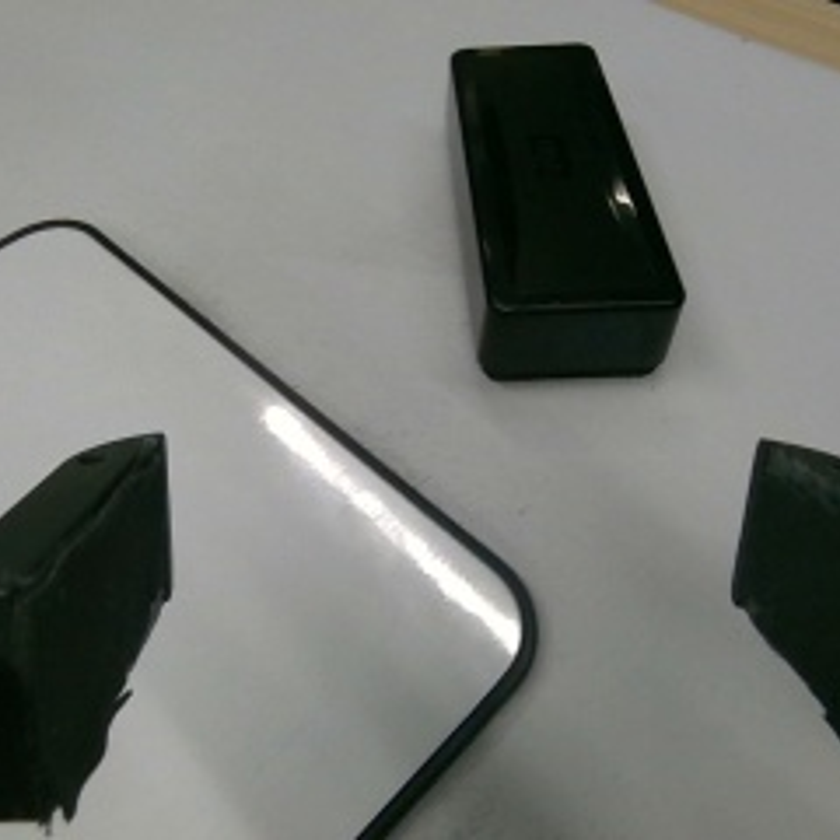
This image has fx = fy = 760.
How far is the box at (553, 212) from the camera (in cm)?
20.4
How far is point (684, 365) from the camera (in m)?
0.206
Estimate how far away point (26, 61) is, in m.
0.323
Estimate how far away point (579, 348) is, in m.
0.194
